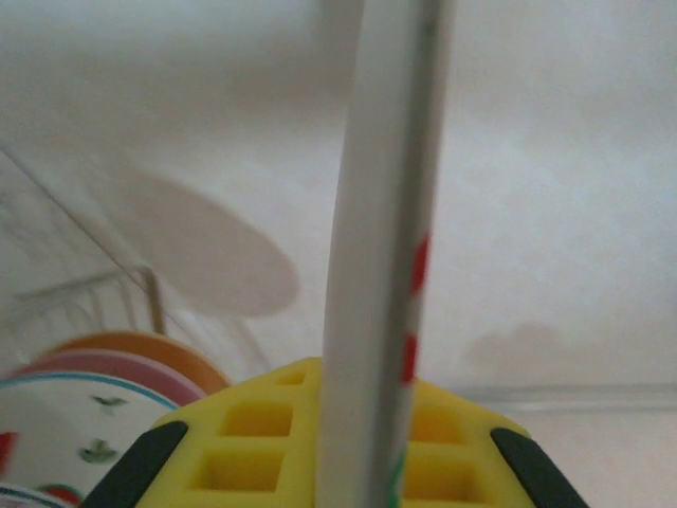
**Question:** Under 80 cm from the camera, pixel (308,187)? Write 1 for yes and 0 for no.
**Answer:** 1

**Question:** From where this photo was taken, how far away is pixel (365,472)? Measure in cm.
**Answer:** Approximately 5.3 cm.

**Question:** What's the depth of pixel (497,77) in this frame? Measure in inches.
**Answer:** Close to 11.1 in.

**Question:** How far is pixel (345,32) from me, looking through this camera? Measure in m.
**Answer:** The camera is 0.262 m from pixel (345,32).

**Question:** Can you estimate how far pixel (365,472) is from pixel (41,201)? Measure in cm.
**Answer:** The distance is about 44.7 cm.

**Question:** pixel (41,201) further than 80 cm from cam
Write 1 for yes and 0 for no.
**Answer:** 0

